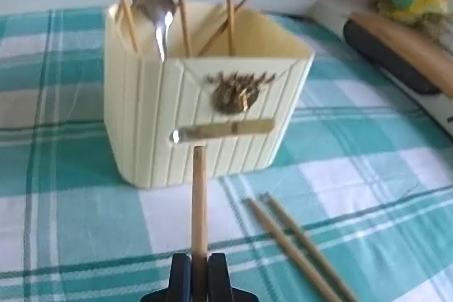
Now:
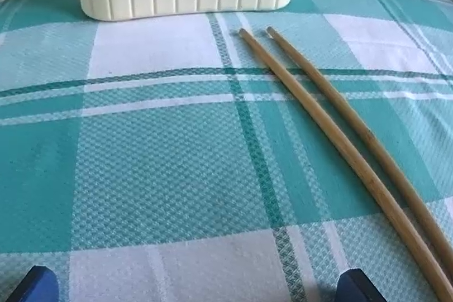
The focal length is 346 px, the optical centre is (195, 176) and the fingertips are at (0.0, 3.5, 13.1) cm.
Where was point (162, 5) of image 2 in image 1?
[189, 176]
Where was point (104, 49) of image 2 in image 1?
[154, 221]
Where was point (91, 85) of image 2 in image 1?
[161, 260]
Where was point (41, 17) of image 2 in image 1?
[83, 177]
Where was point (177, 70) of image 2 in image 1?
[216, 243]
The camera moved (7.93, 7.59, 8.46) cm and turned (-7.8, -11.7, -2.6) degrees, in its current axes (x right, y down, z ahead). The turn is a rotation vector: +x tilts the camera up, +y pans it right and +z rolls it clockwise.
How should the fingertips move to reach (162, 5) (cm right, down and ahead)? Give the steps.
Same point in image 1: (189, 176)
Lens distortion: too large to triangulate
Depth by eye ≈ 21.2 cm
Right of the camera ≈ -2.2 cm
Down from the camera ≈ -11.5 cm
From the fingertips = (right, down, depth) - fingertips = (-2.2, -11.5, 21.2) - (0.0, 3.5, 13.1) = (-2.2, -15.0, 8.1) cm
Between the fingers? no
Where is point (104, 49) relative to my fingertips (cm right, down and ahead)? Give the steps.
Same point in image 1: (154, 221)
Lens distortion: too large to triangulate
Depth by eye ≈ 19.5 cm
Right of the camera ≈ -5.5 cm
Down from the camera ≈ -7.7 cm
From the fingertips = (right, down, depth) - fingertips = (-5.5, -7.7, 19.5) - (0.0, 3.5, 13.1) = (-5.5, -11.2, 6.4) cm
Between the fingers? no
